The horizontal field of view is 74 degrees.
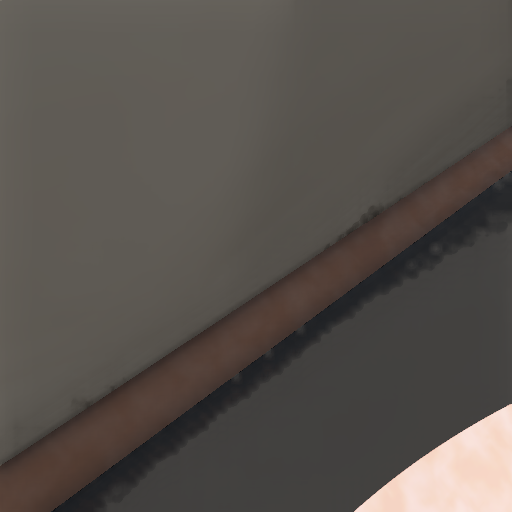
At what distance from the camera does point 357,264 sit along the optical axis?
20.33 inches

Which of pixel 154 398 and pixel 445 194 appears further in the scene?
pixel 445 194

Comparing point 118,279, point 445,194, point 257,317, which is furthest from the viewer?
point 445,194

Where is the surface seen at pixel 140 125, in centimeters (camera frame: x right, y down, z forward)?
(-2.9, -3.3, 8.5)

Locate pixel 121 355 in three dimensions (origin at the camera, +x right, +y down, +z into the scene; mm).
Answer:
(-111, 82, 280)

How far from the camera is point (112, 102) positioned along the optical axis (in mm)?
75

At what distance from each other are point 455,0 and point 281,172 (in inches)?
3.64

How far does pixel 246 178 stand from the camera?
0.483 feet

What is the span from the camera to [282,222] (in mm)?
241

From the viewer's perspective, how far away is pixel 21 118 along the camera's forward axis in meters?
0.065

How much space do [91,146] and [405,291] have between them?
0.263 ft

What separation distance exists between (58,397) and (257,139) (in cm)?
26.3

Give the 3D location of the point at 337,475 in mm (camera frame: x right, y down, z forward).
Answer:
(5, 13, 20)

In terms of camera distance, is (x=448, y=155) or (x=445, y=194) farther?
(x=445, y=194)

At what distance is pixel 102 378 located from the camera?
0.310 metres

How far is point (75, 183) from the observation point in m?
0.088

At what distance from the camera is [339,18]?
0.097 metres

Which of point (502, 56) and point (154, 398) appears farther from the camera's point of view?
point (154, 398)

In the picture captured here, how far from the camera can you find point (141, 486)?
7.1 cm

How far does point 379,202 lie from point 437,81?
265 mm

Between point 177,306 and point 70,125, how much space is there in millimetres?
198

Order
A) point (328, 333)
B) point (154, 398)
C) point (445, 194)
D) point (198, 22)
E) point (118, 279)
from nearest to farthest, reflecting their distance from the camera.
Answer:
point (198, 22) → point (328, 333) → point (118, 279) → point (154, 398) → point (445, 194)

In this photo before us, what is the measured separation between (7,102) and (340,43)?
94 millimetres
